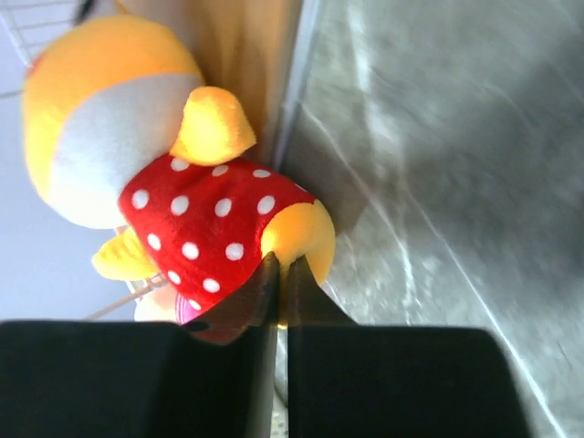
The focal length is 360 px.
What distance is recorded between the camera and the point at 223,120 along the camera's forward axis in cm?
15.0

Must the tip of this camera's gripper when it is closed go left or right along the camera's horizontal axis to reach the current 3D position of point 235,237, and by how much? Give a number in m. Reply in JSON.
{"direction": "left", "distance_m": 0.021}

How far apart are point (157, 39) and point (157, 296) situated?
247 millimetres

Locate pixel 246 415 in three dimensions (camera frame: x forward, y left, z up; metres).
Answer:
(0.066, 0.010, -0.037)

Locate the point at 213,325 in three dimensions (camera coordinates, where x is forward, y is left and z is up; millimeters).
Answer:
(76, 18, -23)

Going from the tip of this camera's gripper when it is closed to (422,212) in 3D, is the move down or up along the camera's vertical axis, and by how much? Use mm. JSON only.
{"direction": "up", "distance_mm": 20}

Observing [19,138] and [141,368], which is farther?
[19,138]

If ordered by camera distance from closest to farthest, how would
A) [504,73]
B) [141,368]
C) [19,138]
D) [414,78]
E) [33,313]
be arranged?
[141,368] → [504,73] → [414,78] → [19,138] → [33,313]

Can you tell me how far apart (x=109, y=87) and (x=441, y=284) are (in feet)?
0.524

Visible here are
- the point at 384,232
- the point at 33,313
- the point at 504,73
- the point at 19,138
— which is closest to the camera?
the point at 504,73

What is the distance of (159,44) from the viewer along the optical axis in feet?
0.530

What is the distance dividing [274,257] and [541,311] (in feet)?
0.294

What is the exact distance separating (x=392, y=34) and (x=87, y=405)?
116 millimetres

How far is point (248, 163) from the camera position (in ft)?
0.551

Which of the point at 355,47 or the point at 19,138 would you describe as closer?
the point at 355,47

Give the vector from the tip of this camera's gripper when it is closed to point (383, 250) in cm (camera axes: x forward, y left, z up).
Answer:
(0.9, -4.3, 0.4)

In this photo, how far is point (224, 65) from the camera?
176mm

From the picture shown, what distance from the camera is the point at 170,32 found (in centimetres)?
17.0

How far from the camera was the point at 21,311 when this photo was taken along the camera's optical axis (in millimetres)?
520

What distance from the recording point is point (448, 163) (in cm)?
11.3

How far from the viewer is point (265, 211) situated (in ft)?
0.486

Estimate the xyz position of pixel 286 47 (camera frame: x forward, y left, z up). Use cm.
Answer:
(14.1, 0.5, 6.7)

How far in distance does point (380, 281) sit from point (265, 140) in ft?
0.293

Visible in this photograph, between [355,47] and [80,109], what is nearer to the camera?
[355,47]

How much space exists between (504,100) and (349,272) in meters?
0.116

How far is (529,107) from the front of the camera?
0.088 m

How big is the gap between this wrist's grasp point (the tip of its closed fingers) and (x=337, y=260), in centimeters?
5.1
